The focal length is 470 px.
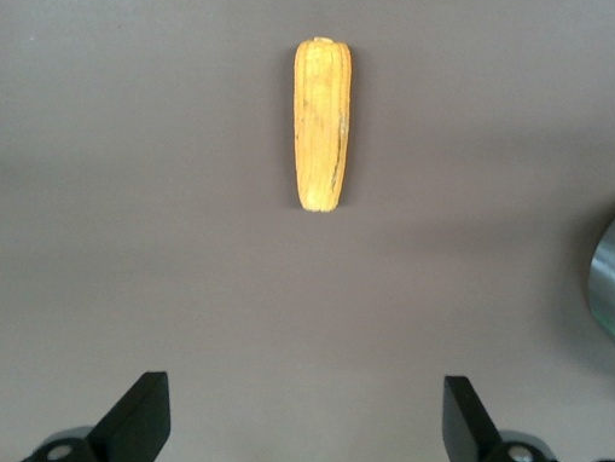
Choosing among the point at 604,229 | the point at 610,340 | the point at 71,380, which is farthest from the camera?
the point at 71,380

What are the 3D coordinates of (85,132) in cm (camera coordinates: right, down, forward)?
(-21.5, -9.6, 46.6)

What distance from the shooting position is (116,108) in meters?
0.46

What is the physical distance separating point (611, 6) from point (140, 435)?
19.36 inches

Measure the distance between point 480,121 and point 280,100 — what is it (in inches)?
7.64

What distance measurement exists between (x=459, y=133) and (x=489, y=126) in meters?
0.03

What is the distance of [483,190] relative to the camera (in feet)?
1.53

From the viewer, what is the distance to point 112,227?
1.643 ft

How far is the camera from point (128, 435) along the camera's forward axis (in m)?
0.13

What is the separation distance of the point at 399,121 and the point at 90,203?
0.32 m

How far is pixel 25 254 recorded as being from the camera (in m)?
0.52

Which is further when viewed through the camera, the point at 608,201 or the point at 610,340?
the point at 610,340

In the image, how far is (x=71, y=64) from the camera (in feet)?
1.45

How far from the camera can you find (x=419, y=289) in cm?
51.0

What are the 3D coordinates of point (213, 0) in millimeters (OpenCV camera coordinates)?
(-84, -206, 415)

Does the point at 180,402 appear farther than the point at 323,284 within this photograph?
Yes

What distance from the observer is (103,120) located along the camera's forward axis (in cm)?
46.0

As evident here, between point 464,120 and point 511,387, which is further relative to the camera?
point 511,387

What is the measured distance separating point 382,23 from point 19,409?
23.88 inches

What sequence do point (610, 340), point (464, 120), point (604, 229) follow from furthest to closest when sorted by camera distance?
point (610, 340) → point (604, 229) → point (464, 120)

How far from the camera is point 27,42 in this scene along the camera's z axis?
43.8 centimetres

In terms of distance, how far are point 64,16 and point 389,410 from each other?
1.778ft

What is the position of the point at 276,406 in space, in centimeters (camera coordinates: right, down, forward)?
(-3.7, 21.3, 57.8)
